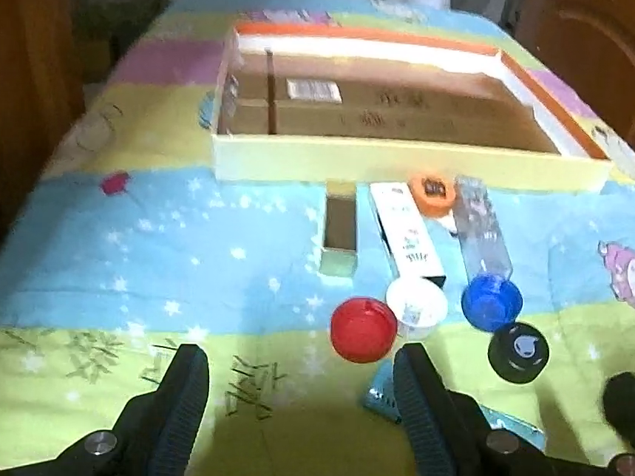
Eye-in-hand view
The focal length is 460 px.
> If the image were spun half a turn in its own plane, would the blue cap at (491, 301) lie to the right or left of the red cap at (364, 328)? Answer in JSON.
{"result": "left"}
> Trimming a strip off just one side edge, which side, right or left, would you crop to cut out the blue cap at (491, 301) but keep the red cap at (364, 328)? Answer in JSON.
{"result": "right"}
